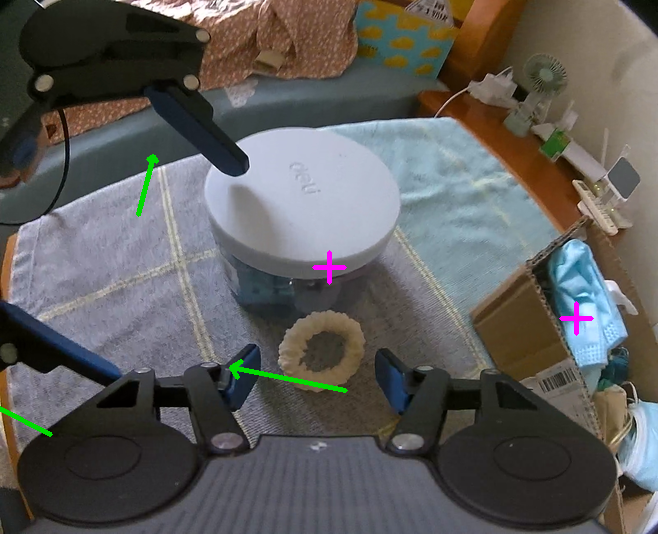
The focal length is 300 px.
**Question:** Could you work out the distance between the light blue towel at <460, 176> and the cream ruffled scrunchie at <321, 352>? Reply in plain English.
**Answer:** 23.2 centimeters

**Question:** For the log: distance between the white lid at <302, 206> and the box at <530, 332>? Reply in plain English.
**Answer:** I'd say 14.1 centimeters.

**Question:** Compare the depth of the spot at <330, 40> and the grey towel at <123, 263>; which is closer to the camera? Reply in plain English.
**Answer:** Going with the grey towel at <123, 263>.

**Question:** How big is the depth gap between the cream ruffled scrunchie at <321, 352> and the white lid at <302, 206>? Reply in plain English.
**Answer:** Estimated 3.3 centimeters.

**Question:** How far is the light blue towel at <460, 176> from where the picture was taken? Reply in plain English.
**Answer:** Approximately 27.6 centimeters.

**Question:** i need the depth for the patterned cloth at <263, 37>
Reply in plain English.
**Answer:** Approximately 47.6 centimeters.

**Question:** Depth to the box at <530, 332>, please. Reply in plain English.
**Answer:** Somewhere near 14.1 centimeters.

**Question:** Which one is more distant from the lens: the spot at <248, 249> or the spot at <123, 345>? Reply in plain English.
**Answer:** The spot at <123, 345> is further.

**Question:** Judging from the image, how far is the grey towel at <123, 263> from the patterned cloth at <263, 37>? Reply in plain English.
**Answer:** That's roughly 57.5 centimeters.

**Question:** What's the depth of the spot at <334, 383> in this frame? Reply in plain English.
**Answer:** It's 15.5 centimeters away.

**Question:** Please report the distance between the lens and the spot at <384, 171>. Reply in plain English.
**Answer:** About 15.3 centimeters from the camera.

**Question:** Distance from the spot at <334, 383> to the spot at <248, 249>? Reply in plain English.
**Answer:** It's about 8.3 centimeters.

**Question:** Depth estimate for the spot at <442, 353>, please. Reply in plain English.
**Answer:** Maybe 18.0 centimeters.

